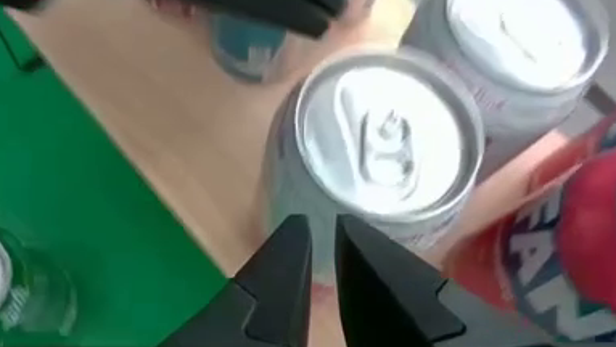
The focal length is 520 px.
> Between the point at (x=320, y=195) and the point at (x=483, y=105), which is at greater depth?
(A) the point at (x=320, y=195) (B) the point at (x=483, y=105)
(B)
> What depth does the camera see the point at (x=303, y=338) at?
(A) 0.5 inches (B) 0.9 inches (C) 1.7 inches (D) 3.0 inches
(D)
> Camera distance of the point at (x=563, y=310)?
(A) 6.7 inches (B) 3.9 inches (C) 11.4 inches
(A)
> depth from camera for the point at (x=145, y=280)
(A) 14.9 inches (B) 25.6 inches
(A)
> What's the camera's distance to the point at (x=185, y=28)?
(A) 19.3 inches (B) 11.4 inches (C) 32.6 inches
(B)
> camera to the point at (x=256, y=286) distance pls
(A) 2.9 inches (B) 5.1 inches
(A)
> How much is the distance from the point at (x=320, y=195) to the point at (x=256, y=286)?
(A) 1.7 inches (B) 2.6 inches
(B)
